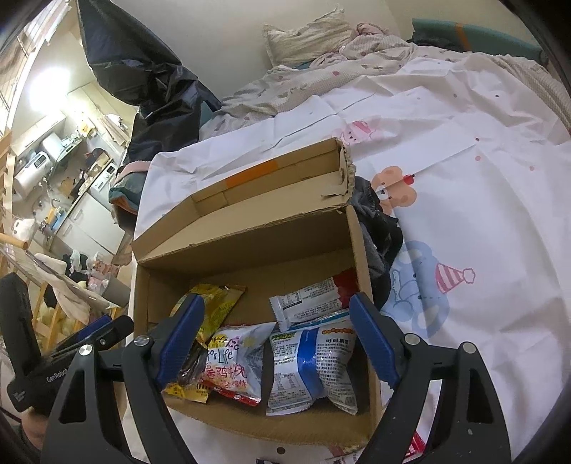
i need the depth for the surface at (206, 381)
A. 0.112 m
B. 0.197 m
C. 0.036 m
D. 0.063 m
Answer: B
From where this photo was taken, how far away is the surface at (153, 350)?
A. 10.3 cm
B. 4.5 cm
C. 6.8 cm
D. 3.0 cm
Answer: C
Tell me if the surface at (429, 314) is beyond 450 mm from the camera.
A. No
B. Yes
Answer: A
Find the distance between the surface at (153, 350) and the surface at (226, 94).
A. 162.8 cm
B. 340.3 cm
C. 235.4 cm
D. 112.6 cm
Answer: A
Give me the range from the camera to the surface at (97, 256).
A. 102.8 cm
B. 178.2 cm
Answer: B
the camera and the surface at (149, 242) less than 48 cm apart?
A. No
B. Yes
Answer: B
